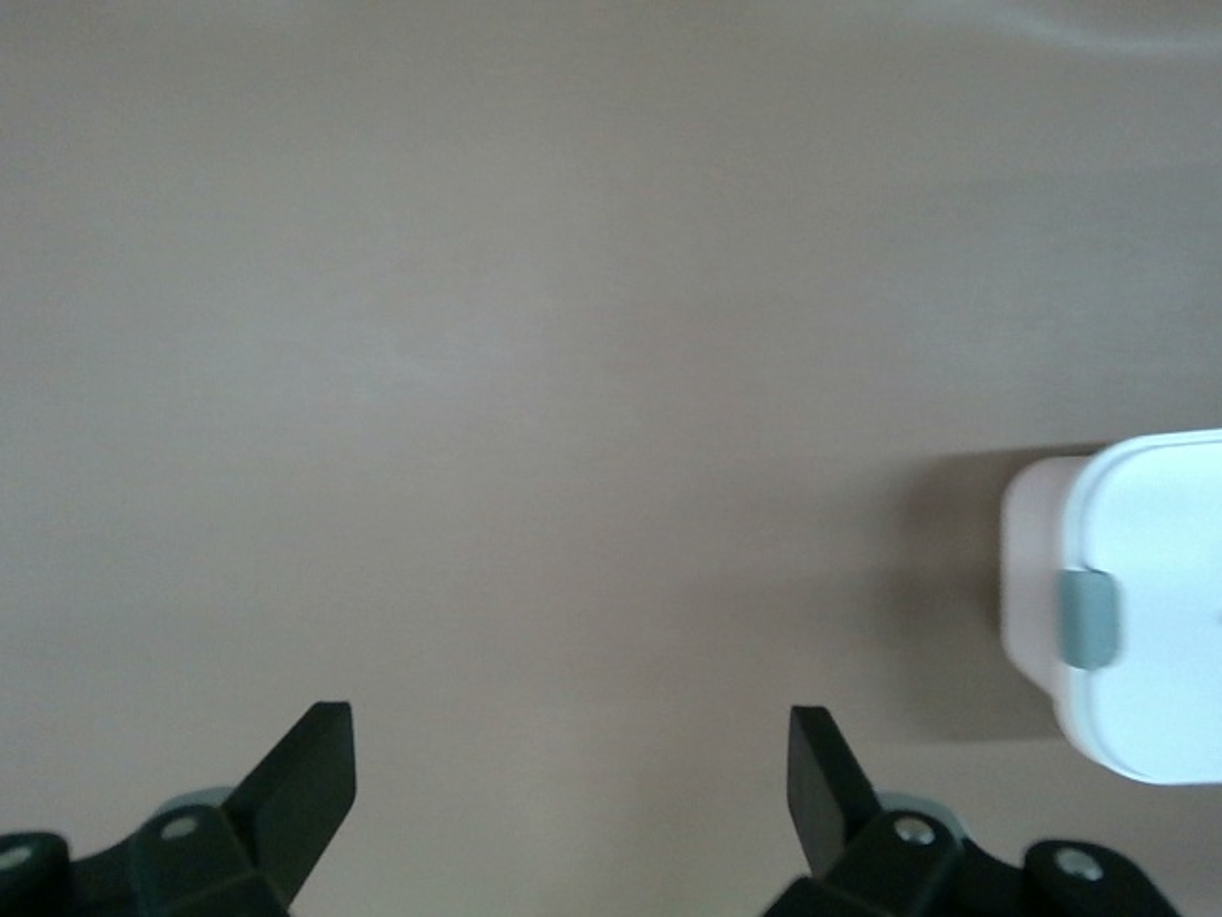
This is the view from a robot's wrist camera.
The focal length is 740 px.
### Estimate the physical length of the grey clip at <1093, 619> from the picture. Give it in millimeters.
It's about 69 mm long.

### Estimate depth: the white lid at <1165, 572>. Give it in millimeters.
I'd estimate 490 mm.

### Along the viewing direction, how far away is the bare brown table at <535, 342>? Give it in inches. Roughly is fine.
The camera is 25 in from the bare brown table at <535, 342>.

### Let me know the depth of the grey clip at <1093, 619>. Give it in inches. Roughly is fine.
Estimated at 19 in.

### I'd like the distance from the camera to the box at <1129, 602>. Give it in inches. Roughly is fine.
Estimated at 19 in.

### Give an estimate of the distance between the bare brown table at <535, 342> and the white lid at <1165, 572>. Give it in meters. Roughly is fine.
The distance is about 0.49 m.

